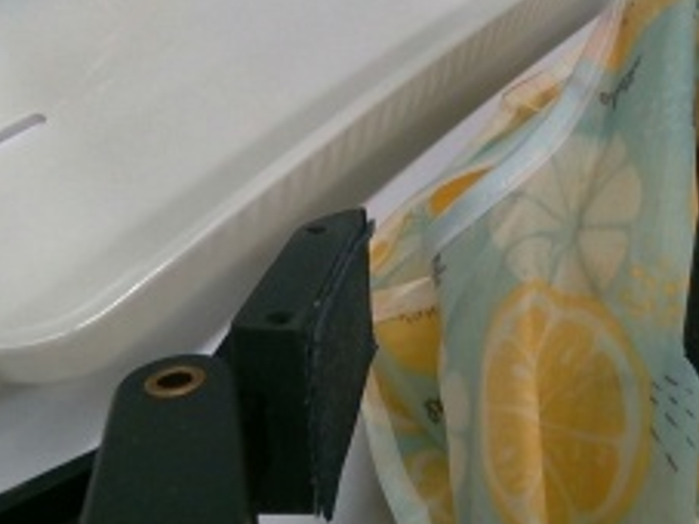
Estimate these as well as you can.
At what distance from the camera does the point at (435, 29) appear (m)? 0.259
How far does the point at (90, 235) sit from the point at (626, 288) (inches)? 5.6
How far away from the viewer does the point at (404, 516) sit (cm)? 14.9
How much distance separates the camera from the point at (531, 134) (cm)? 14.6
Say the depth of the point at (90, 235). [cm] 19.3
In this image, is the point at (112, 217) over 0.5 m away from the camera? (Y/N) N.
